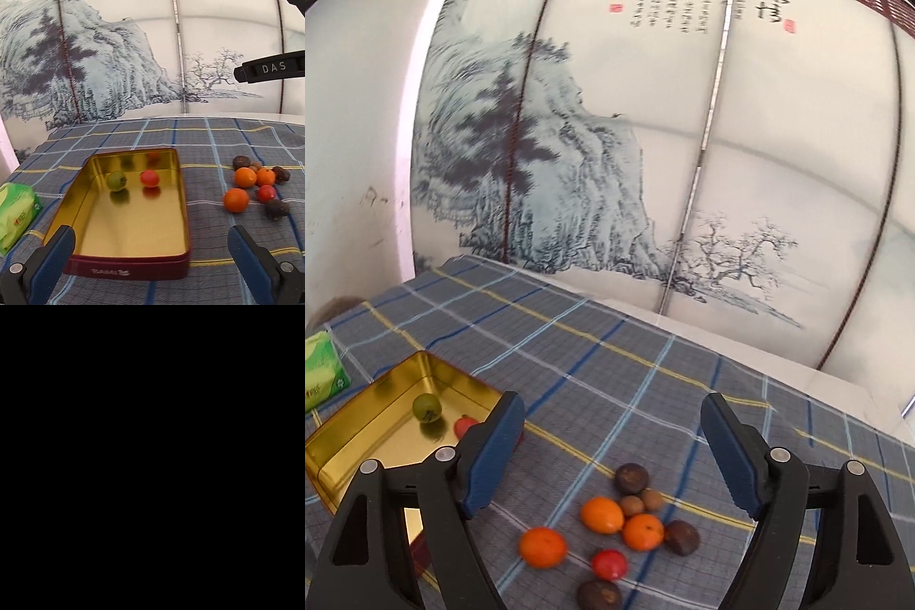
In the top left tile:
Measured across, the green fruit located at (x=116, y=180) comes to 0.04 m.
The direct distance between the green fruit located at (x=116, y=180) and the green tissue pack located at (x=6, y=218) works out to 0.20 m.
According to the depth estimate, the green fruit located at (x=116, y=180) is 0.33 m from the camera.
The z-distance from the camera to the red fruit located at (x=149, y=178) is 0.34 m.
